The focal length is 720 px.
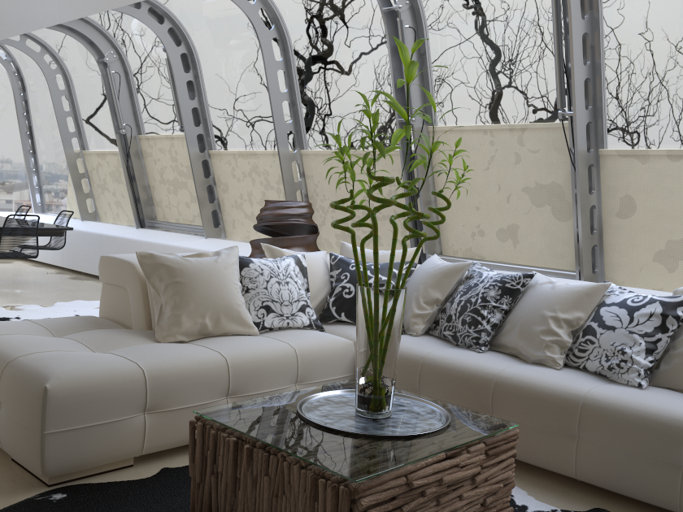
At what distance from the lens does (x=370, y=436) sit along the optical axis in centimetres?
262

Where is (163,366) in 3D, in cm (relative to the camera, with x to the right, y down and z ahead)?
(-82, 51, 332)

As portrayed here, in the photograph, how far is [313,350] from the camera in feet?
13.0

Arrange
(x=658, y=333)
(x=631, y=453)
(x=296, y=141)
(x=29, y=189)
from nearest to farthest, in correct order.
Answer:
(x=631, y=453)
(x=658, y=333)
(x=296, y=141)
(x=29, y=189)

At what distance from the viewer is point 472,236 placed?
6.00m

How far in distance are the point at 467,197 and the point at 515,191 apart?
0.45 metres

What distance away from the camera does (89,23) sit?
8593 mm

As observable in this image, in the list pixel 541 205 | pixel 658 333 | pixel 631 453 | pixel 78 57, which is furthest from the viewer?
pixel 78 57

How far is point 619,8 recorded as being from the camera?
4.71 meters

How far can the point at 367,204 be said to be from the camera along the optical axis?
22.1 ft

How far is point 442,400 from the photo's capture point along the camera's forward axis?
378cm

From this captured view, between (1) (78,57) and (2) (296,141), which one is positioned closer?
(2) (296,141)

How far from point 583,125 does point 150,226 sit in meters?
6.19

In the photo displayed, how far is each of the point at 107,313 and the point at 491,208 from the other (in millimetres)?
3067

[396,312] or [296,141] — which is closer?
[396,312]

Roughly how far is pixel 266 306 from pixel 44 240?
304 inches

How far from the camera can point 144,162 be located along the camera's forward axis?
30.5ft

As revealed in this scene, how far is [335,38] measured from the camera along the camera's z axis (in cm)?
648

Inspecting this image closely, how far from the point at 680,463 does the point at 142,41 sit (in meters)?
7.43

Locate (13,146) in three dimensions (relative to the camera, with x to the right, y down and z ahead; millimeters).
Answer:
(-5217, -1739, 11468)

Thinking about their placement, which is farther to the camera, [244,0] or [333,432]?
[244,0]

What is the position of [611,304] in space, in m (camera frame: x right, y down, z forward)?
(1.37, 0.25, 3.66)

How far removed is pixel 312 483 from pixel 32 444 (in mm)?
1331
